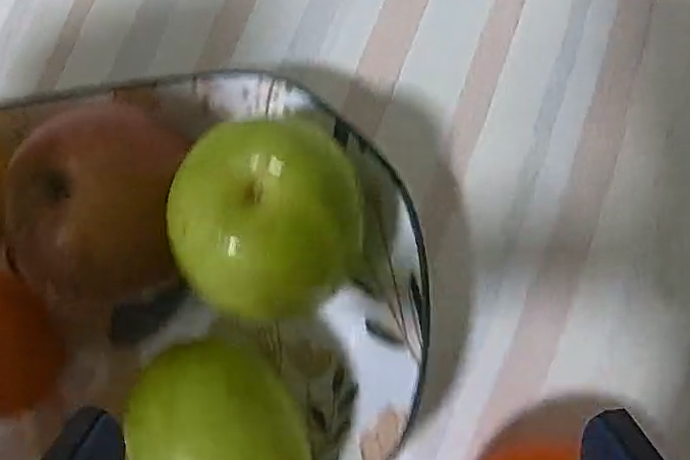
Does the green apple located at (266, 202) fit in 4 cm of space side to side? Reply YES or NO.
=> NO
